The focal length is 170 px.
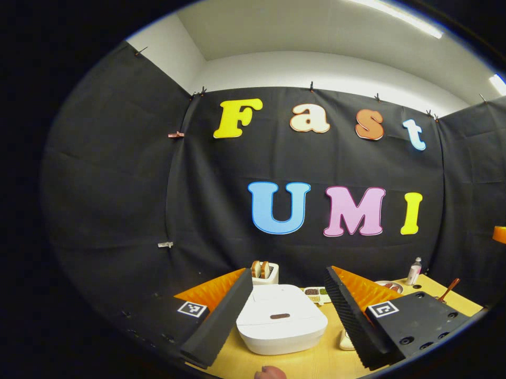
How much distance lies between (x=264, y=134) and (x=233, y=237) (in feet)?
2.283

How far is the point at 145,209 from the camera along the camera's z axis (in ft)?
2.544

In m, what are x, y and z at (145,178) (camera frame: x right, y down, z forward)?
(-0.591, -0.070, 0.777)

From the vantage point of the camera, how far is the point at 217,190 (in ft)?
3.144

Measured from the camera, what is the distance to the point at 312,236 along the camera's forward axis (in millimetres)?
820

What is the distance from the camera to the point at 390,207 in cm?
70.7

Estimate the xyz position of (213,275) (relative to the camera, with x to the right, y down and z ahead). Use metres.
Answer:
(-0.274, 0.598, 0.902)

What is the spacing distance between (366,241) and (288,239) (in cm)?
44.3

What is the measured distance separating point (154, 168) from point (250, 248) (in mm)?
747

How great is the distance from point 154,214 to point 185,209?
19.9 cm

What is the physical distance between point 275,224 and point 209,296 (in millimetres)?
805

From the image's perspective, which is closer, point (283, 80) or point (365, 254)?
point (365, 254)

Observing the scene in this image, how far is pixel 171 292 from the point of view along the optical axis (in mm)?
795

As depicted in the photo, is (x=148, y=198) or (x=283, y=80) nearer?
(x=148, y=198)

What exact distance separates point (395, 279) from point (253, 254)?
3.065ft

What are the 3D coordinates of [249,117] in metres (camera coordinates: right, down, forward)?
(-0.043, -0.514, 0.974)

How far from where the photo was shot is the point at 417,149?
2.212 ft

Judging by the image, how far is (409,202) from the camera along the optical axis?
0.668 metres

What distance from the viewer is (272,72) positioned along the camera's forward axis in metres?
1.026

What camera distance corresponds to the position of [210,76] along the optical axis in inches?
43.99

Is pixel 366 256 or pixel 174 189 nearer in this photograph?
pixel 366 256
